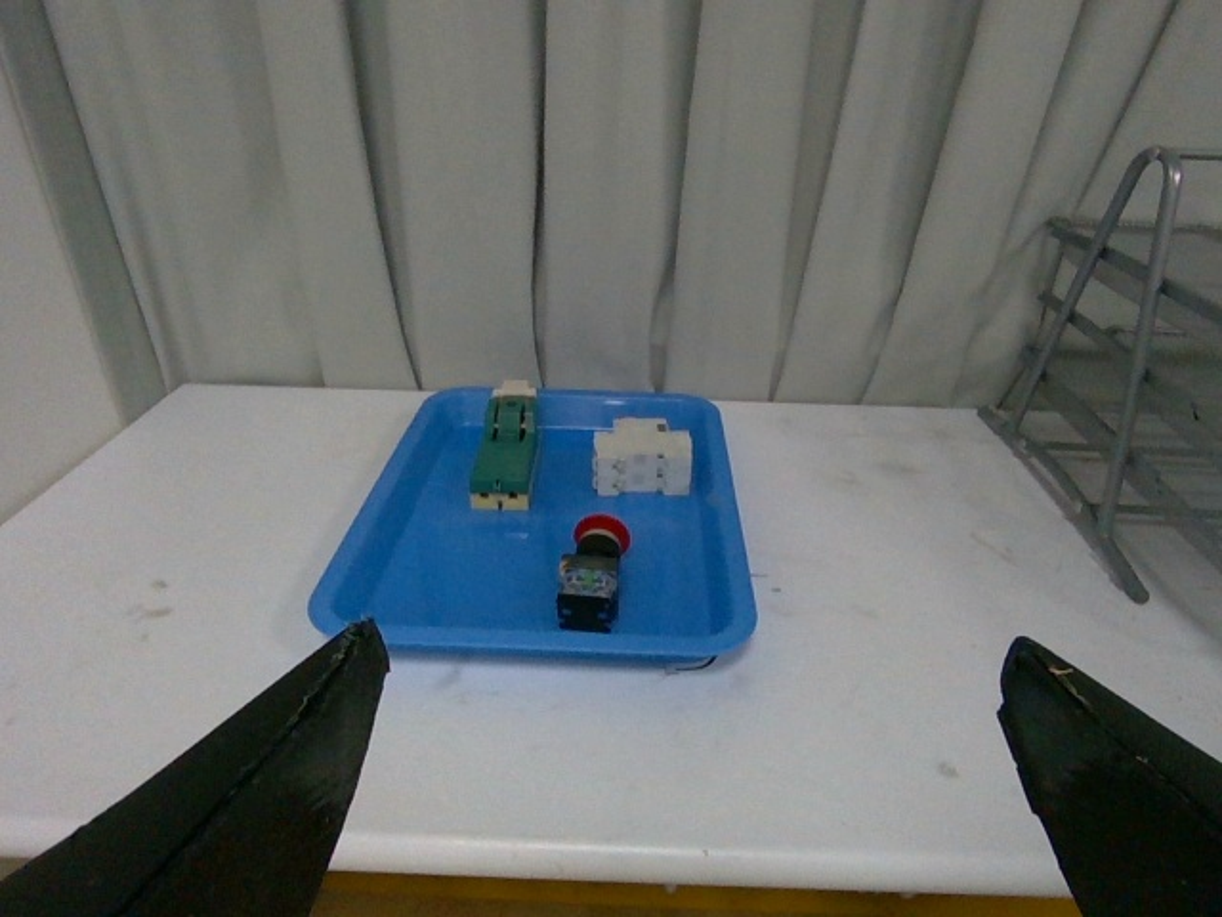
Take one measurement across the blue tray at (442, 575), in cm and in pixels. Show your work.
Physical size ≈ 25.9 cm
Edge pixels: (360, 511), (741, 535)
Size in the image = √((741 − 360)² + (535 − 511)²) = 382 px
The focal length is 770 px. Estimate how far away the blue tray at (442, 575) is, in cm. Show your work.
Distance = focal length × physical size / size in the image = 770 × 25.9 / 382 = 52.2 cm
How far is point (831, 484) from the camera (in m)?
0.62
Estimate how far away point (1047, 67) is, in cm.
56.1
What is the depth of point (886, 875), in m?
0.34
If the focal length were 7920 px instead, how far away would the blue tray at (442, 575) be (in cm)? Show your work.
Distance = focal length × physical size / size in the image = 7920 × 25.9 / 382 = 537.0 cm
